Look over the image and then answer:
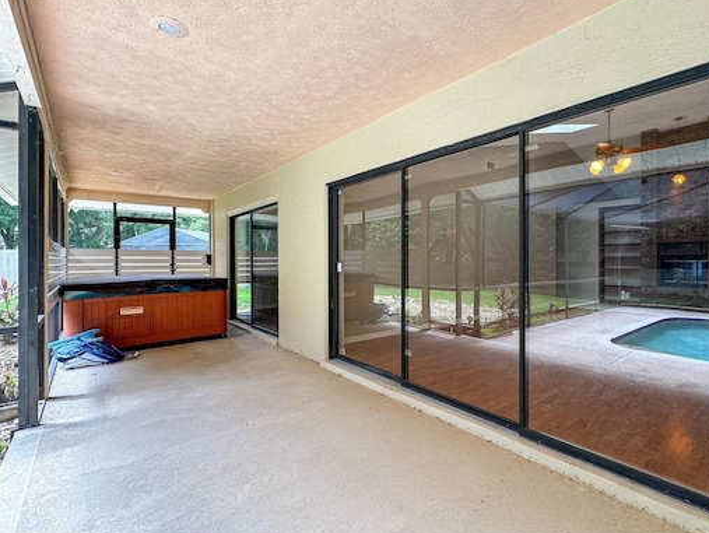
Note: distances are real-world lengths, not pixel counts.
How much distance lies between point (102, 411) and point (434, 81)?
378 centimetres

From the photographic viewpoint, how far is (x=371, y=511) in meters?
1.85

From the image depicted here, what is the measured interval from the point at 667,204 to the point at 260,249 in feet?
21.4

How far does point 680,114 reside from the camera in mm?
2993

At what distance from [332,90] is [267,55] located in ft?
2.02

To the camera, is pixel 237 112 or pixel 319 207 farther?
pixel 319 207

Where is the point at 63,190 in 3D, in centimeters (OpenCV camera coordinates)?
(-476, -126, 667)

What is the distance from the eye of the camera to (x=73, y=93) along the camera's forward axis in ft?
10.6

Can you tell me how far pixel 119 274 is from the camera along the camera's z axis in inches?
319

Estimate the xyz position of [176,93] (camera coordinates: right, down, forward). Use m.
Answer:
(-1.42, -1.41, 3.16)

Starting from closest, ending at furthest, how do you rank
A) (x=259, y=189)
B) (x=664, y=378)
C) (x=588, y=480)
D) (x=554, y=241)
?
(x=588, y=480), (x=664, y=378), (x=554, y=241), (x=259, y=189)

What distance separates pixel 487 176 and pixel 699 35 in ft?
8.07

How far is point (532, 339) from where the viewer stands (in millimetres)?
2970

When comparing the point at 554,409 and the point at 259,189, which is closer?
the point at 554,409

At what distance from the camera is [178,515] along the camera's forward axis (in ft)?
6.32

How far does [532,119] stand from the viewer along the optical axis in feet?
7.41

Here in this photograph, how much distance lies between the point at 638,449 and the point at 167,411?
3490 mm

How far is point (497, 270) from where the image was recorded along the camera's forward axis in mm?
4351

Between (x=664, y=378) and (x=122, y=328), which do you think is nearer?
(x=664, y=378)

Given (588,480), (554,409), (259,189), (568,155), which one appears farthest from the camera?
(259,189)

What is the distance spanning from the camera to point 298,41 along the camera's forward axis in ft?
7.59

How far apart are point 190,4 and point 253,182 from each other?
14.6 feet

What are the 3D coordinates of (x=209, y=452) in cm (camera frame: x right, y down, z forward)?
(-92, 121, 253)
